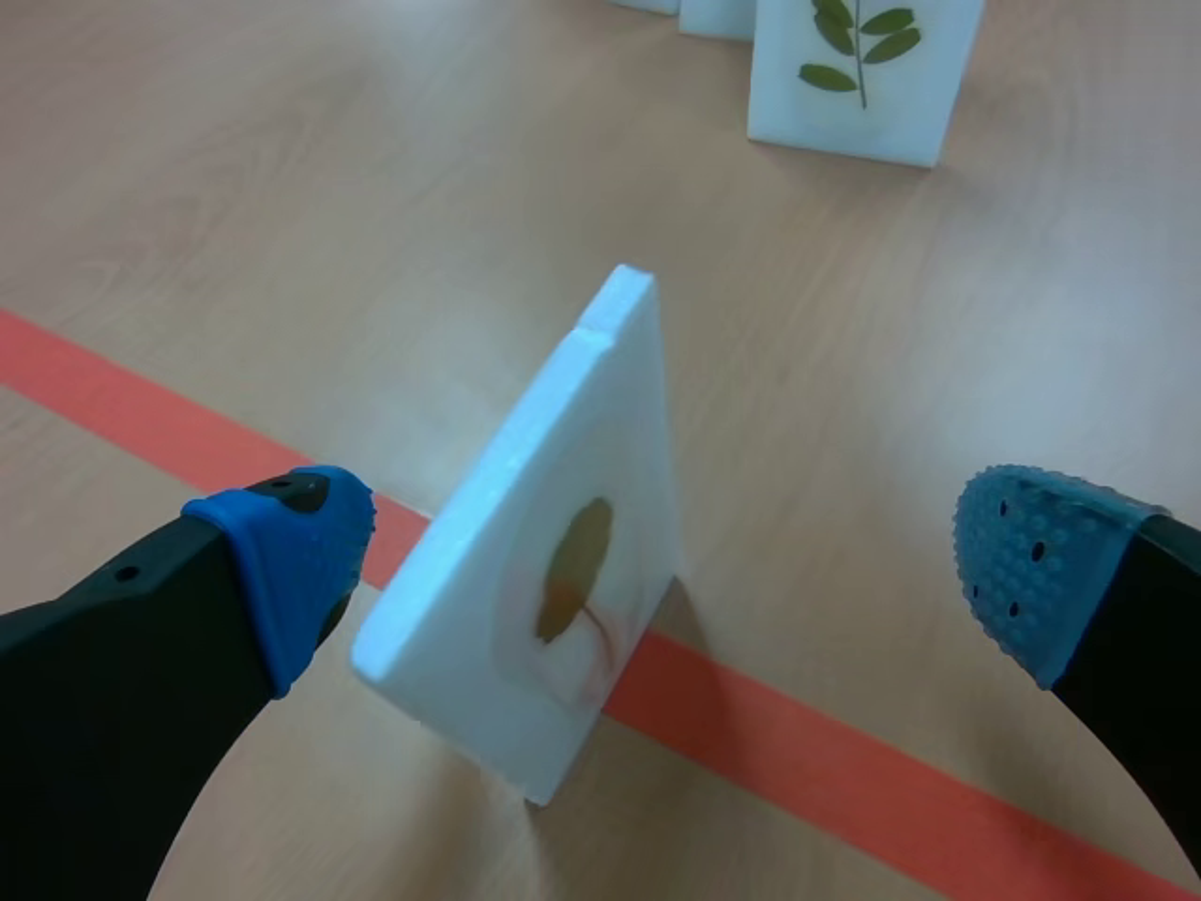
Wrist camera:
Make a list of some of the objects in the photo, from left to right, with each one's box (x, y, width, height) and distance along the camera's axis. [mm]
- red tape strip: [0, 310, 1197, 591], 132 mm
- white rectangular block: [353, 267, 328, 536], 92 mm
- white rectangular block: [749, 0, 234, 167], 220 mm

